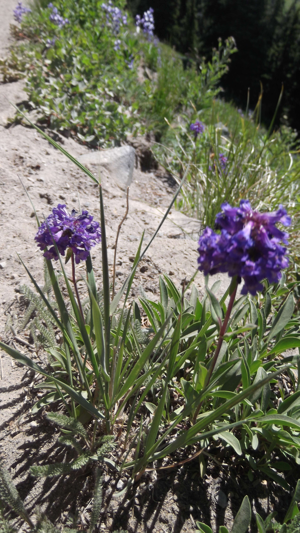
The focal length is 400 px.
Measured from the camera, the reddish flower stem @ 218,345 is 185 mm away.
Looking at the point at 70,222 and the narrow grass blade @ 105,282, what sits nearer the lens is the narrow grass blade @ 105,282.
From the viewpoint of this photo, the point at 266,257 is 161 mm away.
